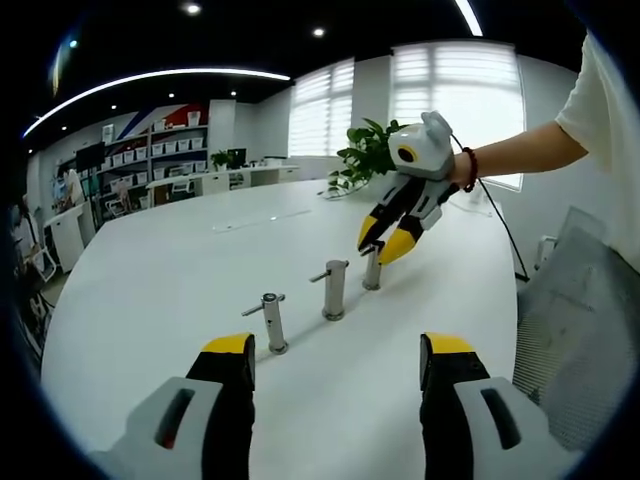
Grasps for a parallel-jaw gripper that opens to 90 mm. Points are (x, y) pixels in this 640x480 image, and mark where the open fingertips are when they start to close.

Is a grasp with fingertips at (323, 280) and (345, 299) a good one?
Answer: Yes

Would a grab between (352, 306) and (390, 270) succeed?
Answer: No

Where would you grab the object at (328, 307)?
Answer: [[315, 288], [353, 293]]

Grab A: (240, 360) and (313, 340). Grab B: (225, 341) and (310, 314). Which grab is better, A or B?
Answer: B

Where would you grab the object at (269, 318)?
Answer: [[259, 314], [289, 336]]

